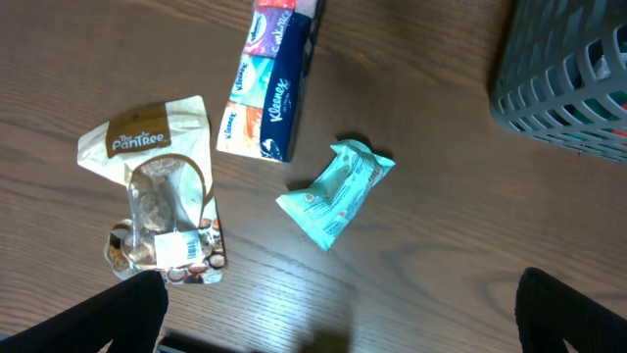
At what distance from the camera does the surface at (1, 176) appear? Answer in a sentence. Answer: From the viewpoint of this photo, the surface at (1, 176) is 40.6 cm away.
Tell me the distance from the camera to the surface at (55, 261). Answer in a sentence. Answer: The z-distance from the camera to the surface at (55, 261) is 40.2 cm.
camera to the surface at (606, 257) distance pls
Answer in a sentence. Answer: As far as I can tell, the surface at (606, 257) is 37.1 cm from the camera.
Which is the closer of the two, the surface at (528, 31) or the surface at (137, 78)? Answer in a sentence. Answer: Of the surface at (528, 31) and the surface at (137, 78), the camera is closer to the surface at (528, 31).
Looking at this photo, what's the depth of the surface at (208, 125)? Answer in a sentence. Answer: Looking through the camera, the surface at (208, 125) is about 39.0 cm away.
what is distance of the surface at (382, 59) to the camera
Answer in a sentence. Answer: In camera coordinates, the surface at (382, 59) has a depth of 38.6 cm.
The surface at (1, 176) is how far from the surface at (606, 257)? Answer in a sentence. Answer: The distance separating the surface at (606, 257) and the surface at (1, 176) is roughly 75.5 cm.
